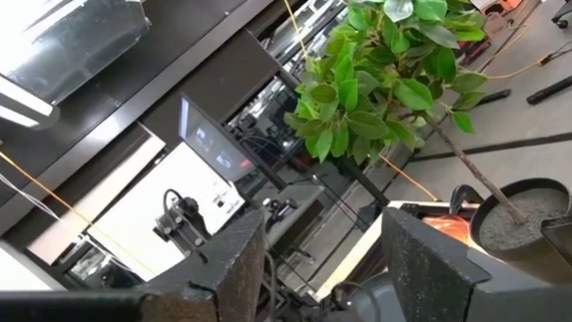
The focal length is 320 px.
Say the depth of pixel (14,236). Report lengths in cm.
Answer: 319.7 cm
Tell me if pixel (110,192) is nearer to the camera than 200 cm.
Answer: no
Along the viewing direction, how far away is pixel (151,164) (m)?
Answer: 3.431 m
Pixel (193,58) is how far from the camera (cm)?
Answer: 347.2 cm
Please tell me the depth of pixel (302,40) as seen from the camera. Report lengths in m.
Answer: 3.874 m
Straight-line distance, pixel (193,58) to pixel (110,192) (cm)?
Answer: 165.5 cm
